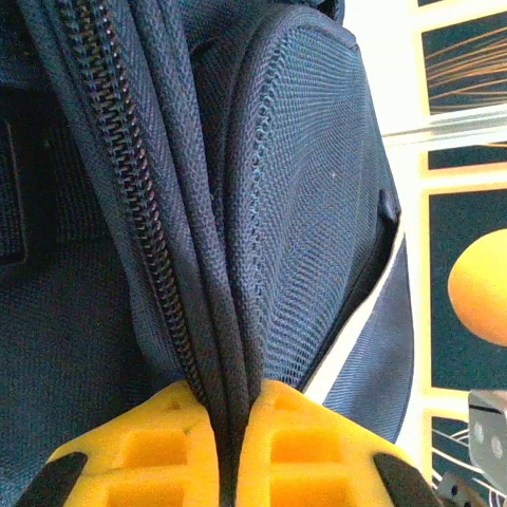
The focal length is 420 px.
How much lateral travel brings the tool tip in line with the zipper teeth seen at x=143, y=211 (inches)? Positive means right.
-0.5
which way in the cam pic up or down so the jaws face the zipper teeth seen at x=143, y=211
up
